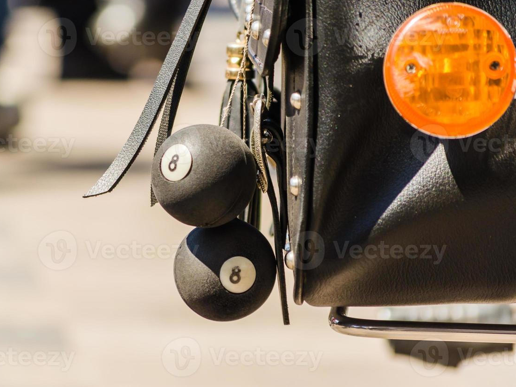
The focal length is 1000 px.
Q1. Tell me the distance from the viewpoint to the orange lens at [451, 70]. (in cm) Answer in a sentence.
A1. The picture puts the orange lens at [451, 70] at a depth of 48.4 cm.

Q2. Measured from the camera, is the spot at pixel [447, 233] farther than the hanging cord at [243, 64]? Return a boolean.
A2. false

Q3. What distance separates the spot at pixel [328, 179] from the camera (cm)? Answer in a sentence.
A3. Seen from the camera, the spot at pixel [328, 179] lies at a depth of 51.9 cm.

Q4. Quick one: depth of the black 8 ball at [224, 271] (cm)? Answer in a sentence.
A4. The black 8 ball at [224, 271] appears at a camera distance of 57.0 cm.

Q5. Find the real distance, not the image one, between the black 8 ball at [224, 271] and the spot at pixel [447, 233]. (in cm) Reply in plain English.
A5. Straight-line distance, the black 8 ball at [224, 271] to the spot at pixel [447, 233]: 13.1 cm.

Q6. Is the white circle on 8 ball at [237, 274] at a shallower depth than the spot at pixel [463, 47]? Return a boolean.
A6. false

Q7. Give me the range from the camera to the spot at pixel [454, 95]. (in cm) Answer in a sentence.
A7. The distance from the camera to the spot at pixel [454, 95] comes out to 48.5 cm.

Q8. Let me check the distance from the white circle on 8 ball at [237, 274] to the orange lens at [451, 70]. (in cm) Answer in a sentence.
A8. The distance of the white circle on 8 ball at [237, 274] from the orange lens at [451, 70] is about 17.6 cm.

